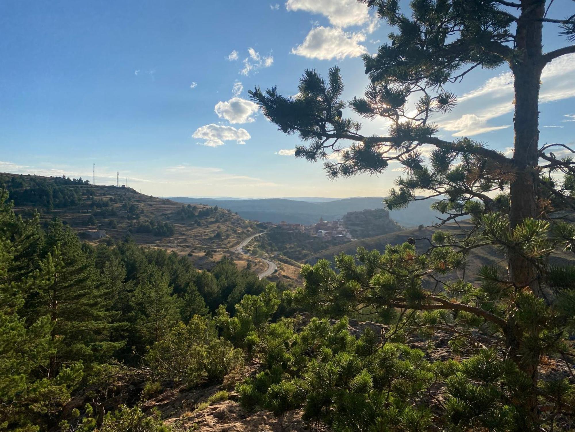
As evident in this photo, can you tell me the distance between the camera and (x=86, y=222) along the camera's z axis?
74.2 m

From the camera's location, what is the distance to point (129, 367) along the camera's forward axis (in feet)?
36.7

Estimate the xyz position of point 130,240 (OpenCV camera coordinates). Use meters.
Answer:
(-35.47, 5.54, 57.22)

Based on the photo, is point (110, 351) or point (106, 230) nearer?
point (110, 351)

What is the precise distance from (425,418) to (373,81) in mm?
4535

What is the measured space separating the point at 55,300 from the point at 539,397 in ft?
51.2

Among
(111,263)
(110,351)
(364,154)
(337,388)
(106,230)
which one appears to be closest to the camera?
(337,388)

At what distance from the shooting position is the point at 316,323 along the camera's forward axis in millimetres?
4574

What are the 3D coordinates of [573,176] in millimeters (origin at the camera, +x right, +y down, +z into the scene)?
(4398, -602, 3898)

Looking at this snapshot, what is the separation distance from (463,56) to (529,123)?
5.01ft

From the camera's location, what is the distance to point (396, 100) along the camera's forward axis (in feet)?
13.1

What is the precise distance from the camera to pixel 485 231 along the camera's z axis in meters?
1.97

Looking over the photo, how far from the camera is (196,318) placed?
30.6 ft

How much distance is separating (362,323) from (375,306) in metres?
6.75

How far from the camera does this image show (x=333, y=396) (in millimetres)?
2717

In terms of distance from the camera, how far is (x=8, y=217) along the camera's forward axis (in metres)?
12.6

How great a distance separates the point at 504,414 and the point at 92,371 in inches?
554

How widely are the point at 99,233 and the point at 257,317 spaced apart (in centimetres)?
7729

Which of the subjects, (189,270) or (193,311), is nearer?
(193,311)

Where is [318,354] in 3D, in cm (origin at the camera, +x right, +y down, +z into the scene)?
(52, 230, 423)

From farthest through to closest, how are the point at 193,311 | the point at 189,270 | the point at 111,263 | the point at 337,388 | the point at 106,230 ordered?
the point at 106,230 > the point at 189,270 > the point at 111,263 > the point at 193,311 > the point at 337,388

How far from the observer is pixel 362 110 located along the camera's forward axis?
14.1ft
